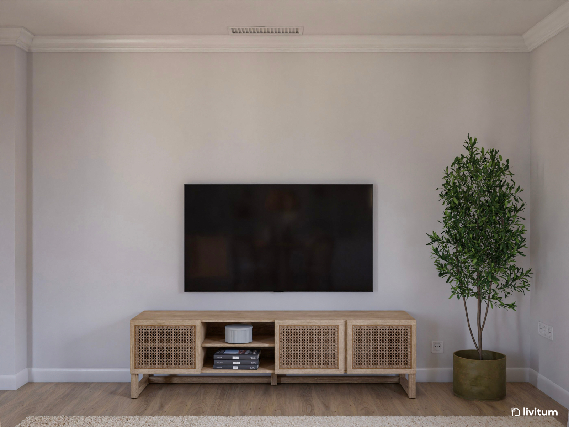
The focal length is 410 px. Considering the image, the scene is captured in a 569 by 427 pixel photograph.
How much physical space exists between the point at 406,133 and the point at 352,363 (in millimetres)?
1824

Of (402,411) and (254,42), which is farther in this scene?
(254,42)

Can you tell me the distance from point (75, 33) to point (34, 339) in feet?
8.05

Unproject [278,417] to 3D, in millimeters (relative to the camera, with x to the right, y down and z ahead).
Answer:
(-37, 1304, 2586)

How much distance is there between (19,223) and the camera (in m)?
3.16

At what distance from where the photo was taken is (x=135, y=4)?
2748mm

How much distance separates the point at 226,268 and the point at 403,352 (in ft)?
4.78

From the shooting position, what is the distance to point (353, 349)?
2912 mm

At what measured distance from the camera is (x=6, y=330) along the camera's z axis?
309cm

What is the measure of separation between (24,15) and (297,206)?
7.91 feet

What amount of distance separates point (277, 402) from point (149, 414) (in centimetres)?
86

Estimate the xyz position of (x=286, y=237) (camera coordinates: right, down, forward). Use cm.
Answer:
(2, 19, 321)

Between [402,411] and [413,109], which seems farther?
[413,109]

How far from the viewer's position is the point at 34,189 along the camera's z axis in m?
3.26

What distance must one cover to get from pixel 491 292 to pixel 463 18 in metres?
2.08

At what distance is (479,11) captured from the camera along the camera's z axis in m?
2.83

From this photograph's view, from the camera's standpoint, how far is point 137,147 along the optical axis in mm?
3271

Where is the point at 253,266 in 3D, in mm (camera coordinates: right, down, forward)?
(-244, 418, 3207)

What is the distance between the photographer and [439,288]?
128 inches

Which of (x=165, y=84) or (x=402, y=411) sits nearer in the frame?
(x=402, y=411)

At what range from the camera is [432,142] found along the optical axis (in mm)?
3262
